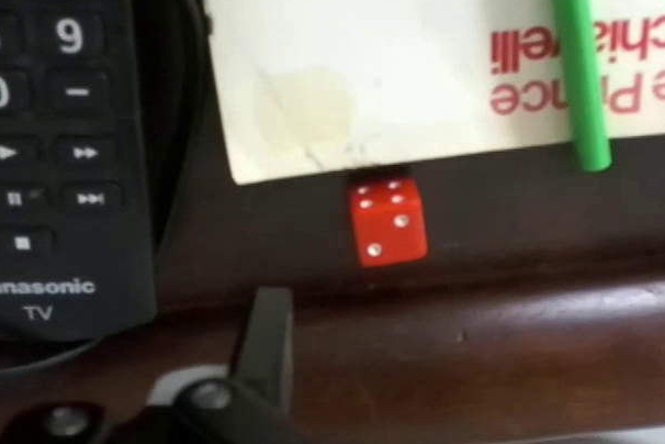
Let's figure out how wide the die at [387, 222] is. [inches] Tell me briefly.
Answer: 0.7 in
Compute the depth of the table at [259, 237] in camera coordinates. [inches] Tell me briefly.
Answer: Around 7.7 in.
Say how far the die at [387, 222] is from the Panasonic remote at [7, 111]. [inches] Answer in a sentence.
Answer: It's about 3.3 in.
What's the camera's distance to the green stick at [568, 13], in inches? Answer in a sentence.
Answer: Its depth is about 6.6 in.
